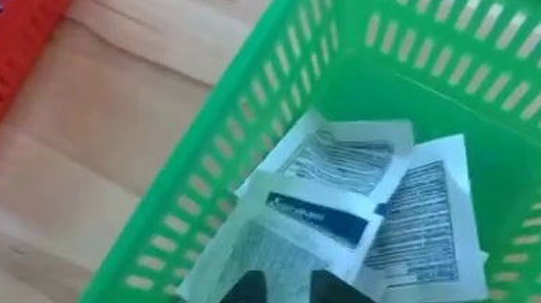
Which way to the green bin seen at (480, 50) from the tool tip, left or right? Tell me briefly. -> Right for the green bin seen at (480, 50).
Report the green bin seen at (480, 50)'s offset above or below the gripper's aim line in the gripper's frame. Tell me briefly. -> Should be 5.4 cm up.
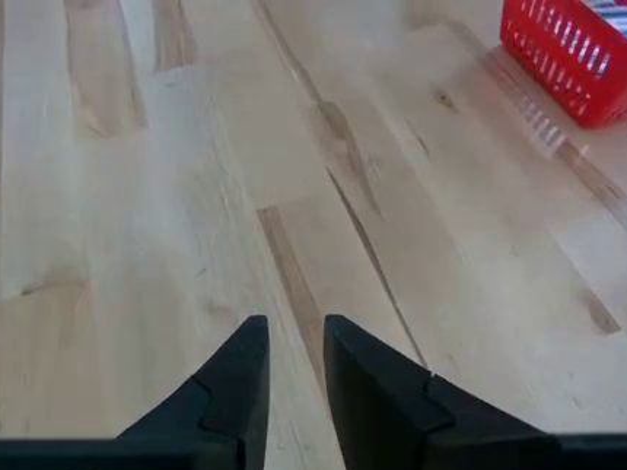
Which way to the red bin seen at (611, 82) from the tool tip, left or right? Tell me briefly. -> Right for the red bin seen at (611, 82).
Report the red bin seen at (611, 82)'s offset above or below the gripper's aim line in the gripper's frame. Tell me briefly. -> Should be 5.7 cm up.
